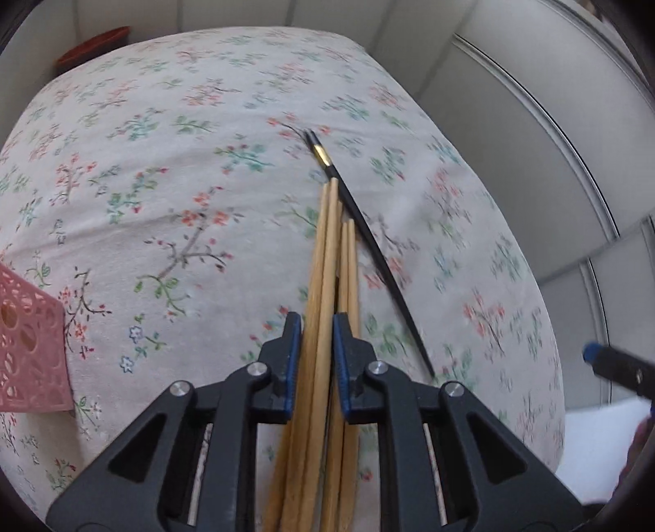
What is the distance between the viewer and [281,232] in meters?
0.15

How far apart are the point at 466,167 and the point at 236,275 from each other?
255mm

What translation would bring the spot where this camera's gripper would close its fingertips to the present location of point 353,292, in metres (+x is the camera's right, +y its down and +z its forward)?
(0.020, -0.016, 0.005)

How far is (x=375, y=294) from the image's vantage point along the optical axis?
146 millimetres

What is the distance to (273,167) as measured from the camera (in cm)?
16.8

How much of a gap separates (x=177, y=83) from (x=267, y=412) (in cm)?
29.0

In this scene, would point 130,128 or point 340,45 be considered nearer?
point 130,128

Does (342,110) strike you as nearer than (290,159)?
No

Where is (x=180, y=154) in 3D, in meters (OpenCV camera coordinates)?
(-0.099, -0.075, 0.154)

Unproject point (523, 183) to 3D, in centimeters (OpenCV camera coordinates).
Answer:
(54.9, -19.6, 47.8)

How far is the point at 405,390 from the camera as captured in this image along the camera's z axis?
6.7 centimetres

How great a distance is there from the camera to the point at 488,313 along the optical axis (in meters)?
0.16

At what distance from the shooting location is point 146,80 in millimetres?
180

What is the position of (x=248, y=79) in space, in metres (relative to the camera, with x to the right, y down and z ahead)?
(-0.071, -0.186, 0.208)

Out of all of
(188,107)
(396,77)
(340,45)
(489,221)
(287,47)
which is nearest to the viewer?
(188,107)

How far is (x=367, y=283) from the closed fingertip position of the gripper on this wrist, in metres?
0.04

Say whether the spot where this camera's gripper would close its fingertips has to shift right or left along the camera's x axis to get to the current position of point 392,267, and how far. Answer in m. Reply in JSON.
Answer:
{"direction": "right", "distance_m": 0.049}

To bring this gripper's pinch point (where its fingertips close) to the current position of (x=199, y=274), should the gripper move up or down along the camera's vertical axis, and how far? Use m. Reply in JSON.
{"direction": "up", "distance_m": 0.026}

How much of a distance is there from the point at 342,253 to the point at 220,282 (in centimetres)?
7.1

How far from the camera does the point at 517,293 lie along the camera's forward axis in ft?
0.58

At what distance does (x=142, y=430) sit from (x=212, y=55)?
0.36 m

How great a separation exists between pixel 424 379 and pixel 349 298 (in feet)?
0.23

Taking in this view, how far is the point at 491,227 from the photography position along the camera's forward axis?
0.655 ft

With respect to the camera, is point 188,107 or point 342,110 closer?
point 188,107

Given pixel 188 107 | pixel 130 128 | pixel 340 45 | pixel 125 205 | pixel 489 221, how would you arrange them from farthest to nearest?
pixel 340 45 > pixel 489 221 > pixel 188 107 > pixel 130 128 > pixel 125 205

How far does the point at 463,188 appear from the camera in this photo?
212mm

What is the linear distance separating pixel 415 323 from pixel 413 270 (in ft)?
0.12
